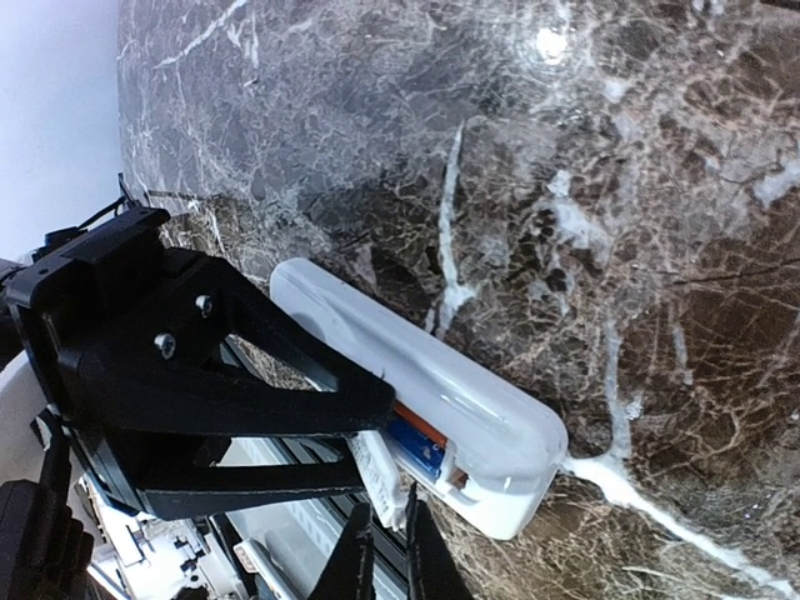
### Fingertips to the blue battery: how far?
2.6 centimetres

